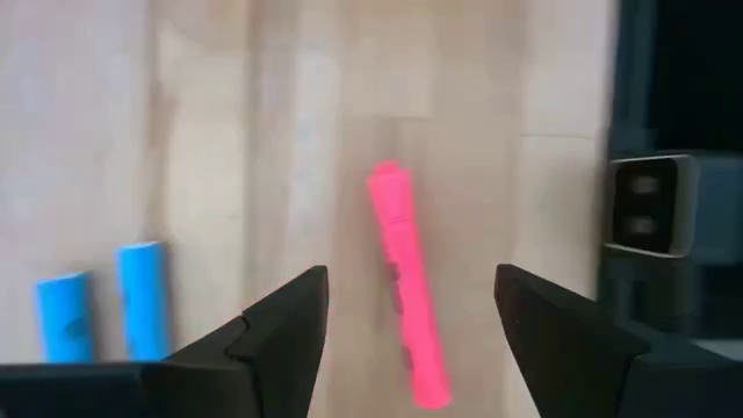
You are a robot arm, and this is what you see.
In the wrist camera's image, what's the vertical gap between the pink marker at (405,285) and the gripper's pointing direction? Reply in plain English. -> Nudge it 4.5 centimetres down.
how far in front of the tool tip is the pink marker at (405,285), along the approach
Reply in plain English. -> Looks like 7.2 centimetres.
